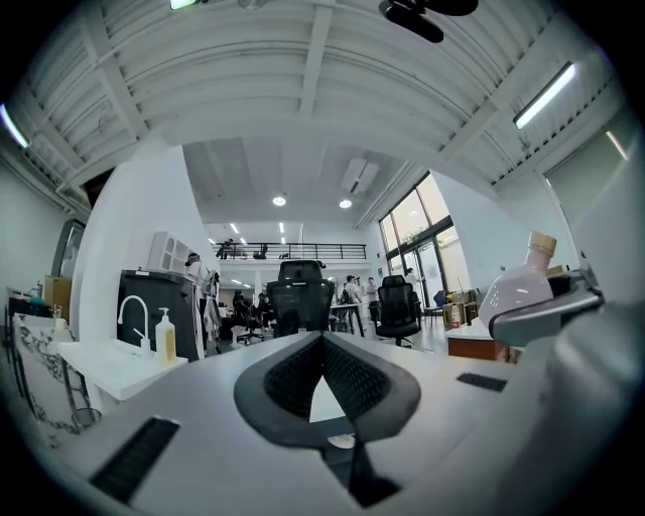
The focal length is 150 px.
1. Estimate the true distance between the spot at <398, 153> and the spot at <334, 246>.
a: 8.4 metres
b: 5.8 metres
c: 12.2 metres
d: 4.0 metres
b: 5.8 metres
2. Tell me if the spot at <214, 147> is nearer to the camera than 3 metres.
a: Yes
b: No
b: No
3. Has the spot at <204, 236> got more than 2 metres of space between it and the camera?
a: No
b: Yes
b: Yes
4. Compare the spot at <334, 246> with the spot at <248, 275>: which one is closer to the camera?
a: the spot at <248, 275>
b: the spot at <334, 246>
a: the spot at <248, 275>
